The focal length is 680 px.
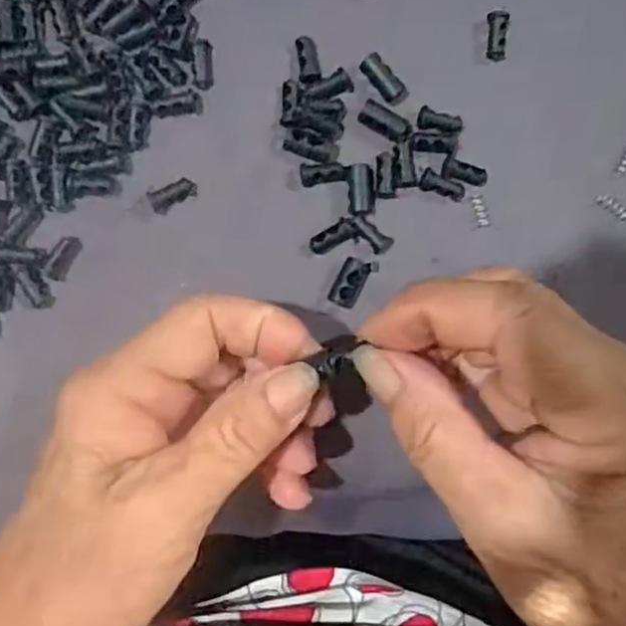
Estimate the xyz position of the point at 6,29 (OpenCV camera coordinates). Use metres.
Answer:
(-0.110, -0.102, 0.243)

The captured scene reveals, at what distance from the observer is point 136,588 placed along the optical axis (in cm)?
17.5

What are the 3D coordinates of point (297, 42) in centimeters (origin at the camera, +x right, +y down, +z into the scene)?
(-0.6, -10.1, 25.3)

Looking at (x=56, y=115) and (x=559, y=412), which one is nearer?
(x=559, y=412)

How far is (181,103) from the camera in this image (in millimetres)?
251

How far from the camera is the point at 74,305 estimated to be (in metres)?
0.250

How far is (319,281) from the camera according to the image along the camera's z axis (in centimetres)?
25.9

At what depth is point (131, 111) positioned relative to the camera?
0.248 meters

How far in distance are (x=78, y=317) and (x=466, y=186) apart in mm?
155

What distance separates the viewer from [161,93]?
250 mm

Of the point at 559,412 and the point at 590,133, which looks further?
the point at 590,133

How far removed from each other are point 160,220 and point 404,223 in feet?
0.303

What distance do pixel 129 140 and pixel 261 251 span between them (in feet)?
0.206

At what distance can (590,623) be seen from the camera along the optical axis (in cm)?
17.2

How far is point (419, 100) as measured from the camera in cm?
26.0

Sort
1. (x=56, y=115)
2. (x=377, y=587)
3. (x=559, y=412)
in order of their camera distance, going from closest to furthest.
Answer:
(x=559, y=412)
(x=56, y=115)
(x=377, y=587)

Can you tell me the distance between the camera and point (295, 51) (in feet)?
0.838

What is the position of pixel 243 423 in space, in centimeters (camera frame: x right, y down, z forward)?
(-1.9, 3.1, 18.8)

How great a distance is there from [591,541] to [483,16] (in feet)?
0.637

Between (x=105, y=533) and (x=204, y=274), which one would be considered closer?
(x=105, y=533)

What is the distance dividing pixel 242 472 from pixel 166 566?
0.031m

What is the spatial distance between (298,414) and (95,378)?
58 millimetres

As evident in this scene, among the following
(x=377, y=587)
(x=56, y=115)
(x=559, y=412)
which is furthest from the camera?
(x=377, y=587)
